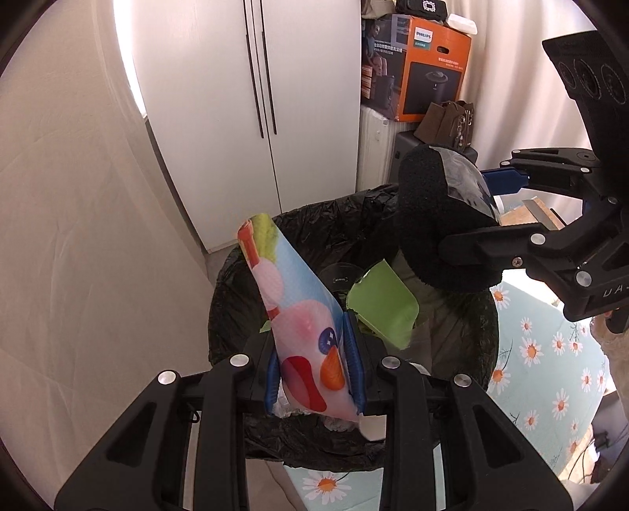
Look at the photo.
(1) Camera-to-orange box @ column 425, row 67 range (cm)? Digits only.
Solution: 71.1
(2) Calculate the distance from pixel column 511, row 298 to the white wardrobe @ column 252, row 98. Give it in cm. Digits only.
Solution: 110.0
(3) Would you say the colourful printed wrapper @ column 291, row 306 or the white wardrobe @ column 252, row 98 is farther from the camera?
Solution: white wardrobe
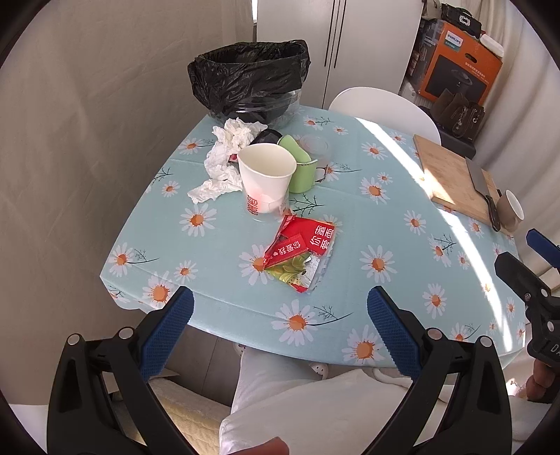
(4) Camera-to-table @ column 402, row 224 range (cm)? Digits only.
Solution: 37.0
(5) Calculate the distance from the black bag liner @ column 248, row 82 to the table @ column 402, row 224. Give it in cm. Digits only.
Solution: 39.0
(6) Would you say pixel column 98, row 282 or the black bag liner @ column 248, row 82 is farther from the camera?
Solution: pixel column 98, row 282
